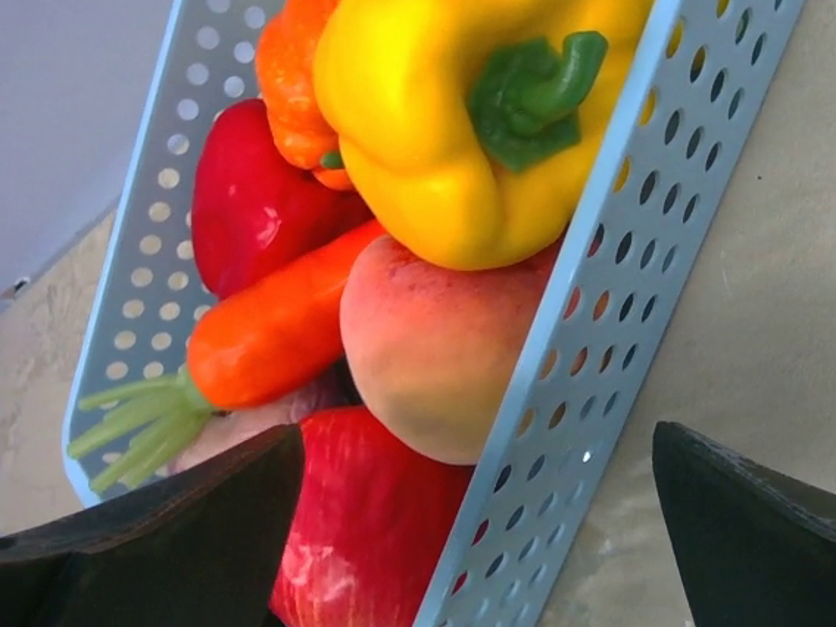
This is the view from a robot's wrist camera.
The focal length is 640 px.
Operator: Robot, is the glossy yellow pepper at (477, 49) under 20 cm from your finger tips?
Robot: Yes.
Operator: Measure the sideways offset of the basket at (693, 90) from the jaws. I need it in cm.
Robot: Right 5.0 cm.
Operator: my fingertips and the red pepper at (265, 214): how far apart, in cm?
Robot: 13.1 cm.
Operator: Still short of the basket after the jaws advance 9.7 cm straight ahead?
Robot: No.
